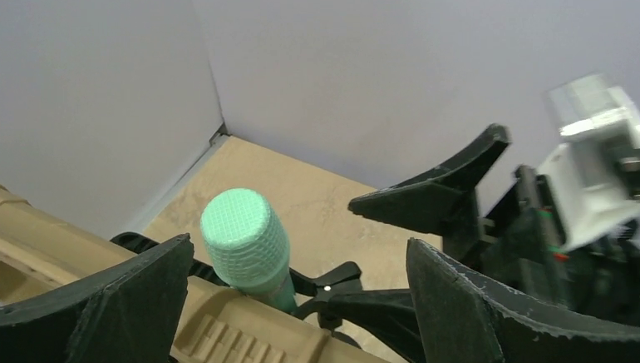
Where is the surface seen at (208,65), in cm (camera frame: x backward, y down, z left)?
(-73.4, -23.8, 23.0)

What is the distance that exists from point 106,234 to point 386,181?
1.784 ft

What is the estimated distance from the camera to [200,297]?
16.6cm

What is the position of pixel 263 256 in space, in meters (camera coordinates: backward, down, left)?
(-0.182, 0.038, 0.029)

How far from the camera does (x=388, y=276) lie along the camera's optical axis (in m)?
0.606

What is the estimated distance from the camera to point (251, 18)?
611 mm

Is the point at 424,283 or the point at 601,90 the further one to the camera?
the point at 601,90

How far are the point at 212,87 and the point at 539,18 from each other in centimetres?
60.6

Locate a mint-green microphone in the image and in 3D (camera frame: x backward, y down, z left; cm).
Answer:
[248, 241], at (-17.1, 2.9, 3.5)

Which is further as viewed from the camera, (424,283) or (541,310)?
(424,283)

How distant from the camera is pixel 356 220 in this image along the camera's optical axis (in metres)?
0.679

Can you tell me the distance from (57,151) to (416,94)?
1.780 feet

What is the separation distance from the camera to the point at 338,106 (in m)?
0.668

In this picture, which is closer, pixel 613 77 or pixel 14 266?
pixel 14 266

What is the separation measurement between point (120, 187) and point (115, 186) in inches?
0.47

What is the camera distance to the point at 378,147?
27.43 inches

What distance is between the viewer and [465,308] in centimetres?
8.9

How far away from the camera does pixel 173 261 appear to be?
12.4 centimetres
